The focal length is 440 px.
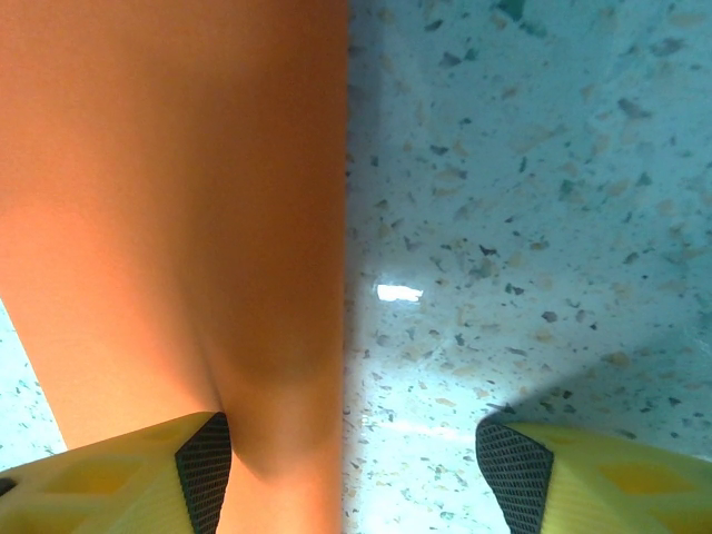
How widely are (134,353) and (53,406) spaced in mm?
46

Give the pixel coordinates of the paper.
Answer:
[168,200]

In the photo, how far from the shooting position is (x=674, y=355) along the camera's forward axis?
2.79 inches

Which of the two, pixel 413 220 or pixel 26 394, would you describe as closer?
pixel 413 220

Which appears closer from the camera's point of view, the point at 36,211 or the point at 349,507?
the point at 36,211

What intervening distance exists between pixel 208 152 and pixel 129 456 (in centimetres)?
5.1

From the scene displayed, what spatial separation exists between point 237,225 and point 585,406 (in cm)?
7.1

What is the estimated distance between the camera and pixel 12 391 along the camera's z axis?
12.8cm

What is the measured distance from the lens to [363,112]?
0.07 meters

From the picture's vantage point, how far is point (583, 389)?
3.09 inches

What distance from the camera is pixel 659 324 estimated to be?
0.07m

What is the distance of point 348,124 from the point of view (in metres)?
0.07

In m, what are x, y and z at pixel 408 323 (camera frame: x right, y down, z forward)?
(0.009, 0.010, 0.081)

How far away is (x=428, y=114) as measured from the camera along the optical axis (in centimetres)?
6.3

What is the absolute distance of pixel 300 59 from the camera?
0.199 feet

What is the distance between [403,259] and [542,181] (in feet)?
0.08

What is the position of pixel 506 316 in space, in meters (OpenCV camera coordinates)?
(0.026, 0.008, 0.075)
